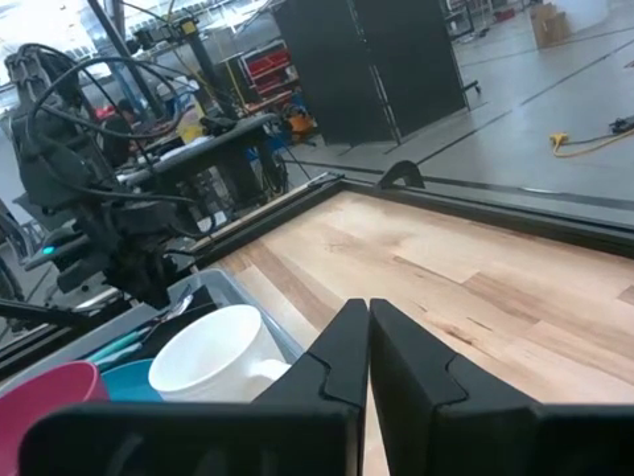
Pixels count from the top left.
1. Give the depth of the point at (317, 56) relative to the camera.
approx. 3.807 metres
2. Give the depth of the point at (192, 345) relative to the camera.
approx. 0.308 metres
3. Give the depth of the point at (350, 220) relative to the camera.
approx. 0.670 metres
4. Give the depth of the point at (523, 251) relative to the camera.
approx. 0.412 metres
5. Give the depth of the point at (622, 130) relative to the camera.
approx. 2.626 metres
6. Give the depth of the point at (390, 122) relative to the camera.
approx. 3.686 metres
